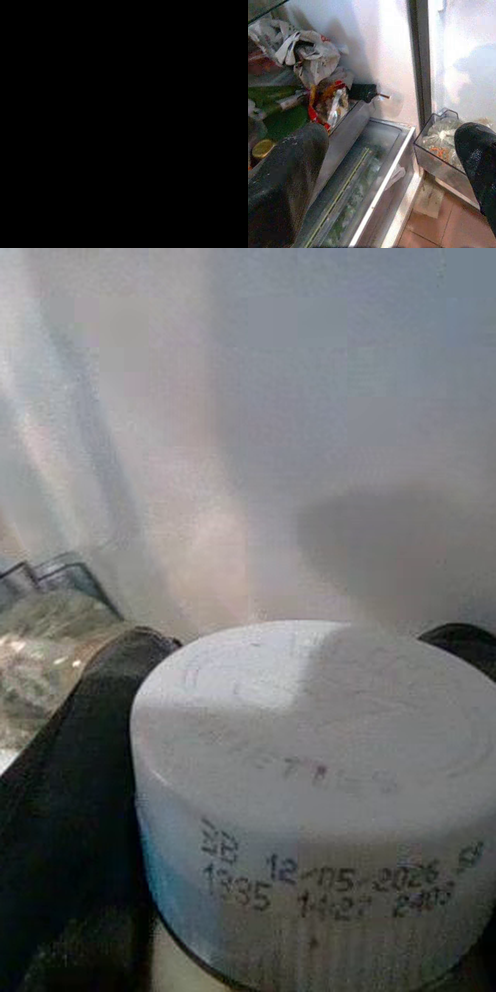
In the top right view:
Who is nearer to the camera, the spot at pixel 386,45 or the crisper drawer at 368,171? Answer: In the depth comparison of the spot at pixel 386,45 and the crisper drawer at 368,171, the closer one is the spot at pixel 386,45.
The spot at pixel 403,225 is how far from the camera? Answer: The camera is separated from the spot at pixel 403,225 by 0.739 m.
Which one is more in the foreground, the spot at pixel 462,162 or the spot at pixel 459,22? Answer: Comparing the spot at pixel 462,162 with the spot at pixel 459,22, the nearer to the camera is the spot at pixel 462,162.
